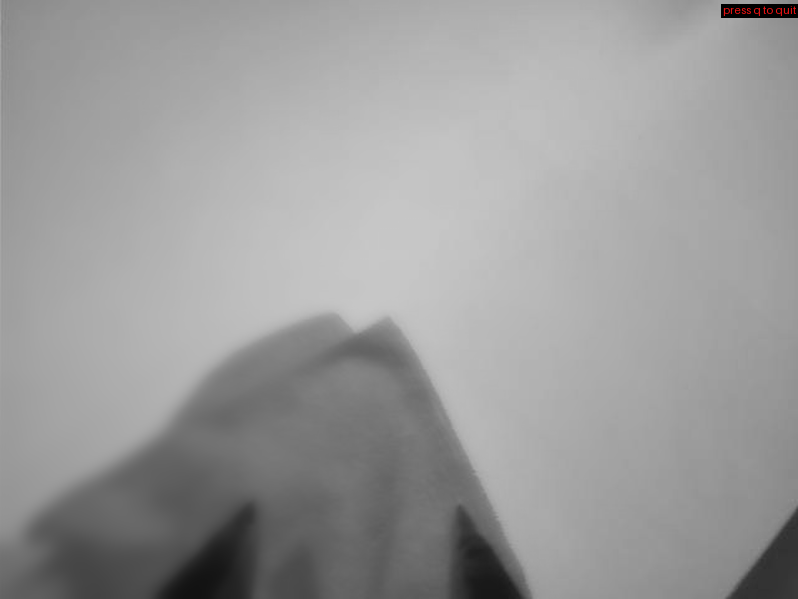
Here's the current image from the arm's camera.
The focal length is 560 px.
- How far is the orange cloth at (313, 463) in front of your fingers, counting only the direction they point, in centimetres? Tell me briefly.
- That'd be 8.4 centimetres.
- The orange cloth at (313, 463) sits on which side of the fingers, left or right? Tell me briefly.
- It's left for the orange cloth at (313, 463).
